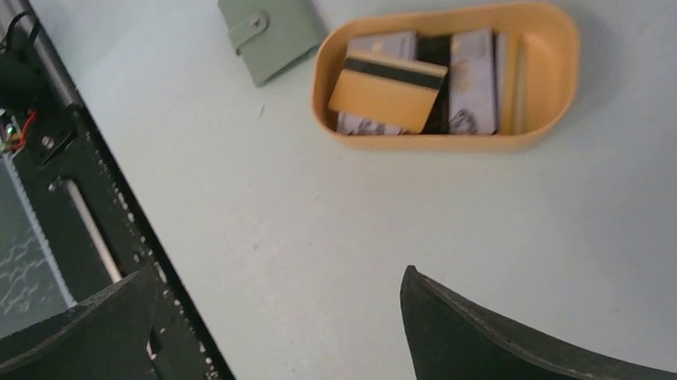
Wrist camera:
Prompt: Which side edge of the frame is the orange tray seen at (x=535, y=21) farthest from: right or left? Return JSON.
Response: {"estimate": "left"}

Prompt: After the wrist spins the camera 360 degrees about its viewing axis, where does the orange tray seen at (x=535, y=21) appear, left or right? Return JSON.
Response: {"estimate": "right"}

